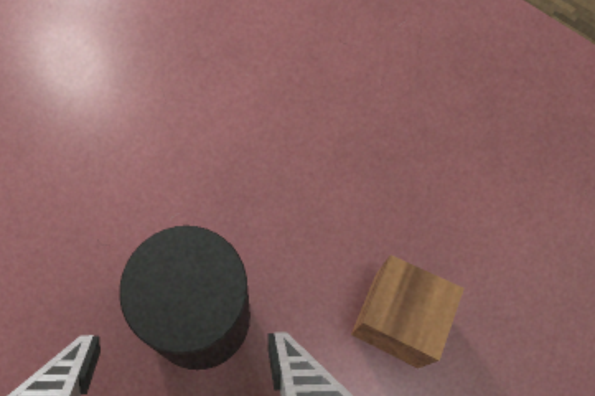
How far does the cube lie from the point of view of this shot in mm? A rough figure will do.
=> Around 184 millimeters.
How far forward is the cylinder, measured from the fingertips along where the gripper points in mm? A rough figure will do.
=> Around 10 millimeters.
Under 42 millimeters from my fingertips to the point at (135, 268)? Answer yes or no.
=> Yes.
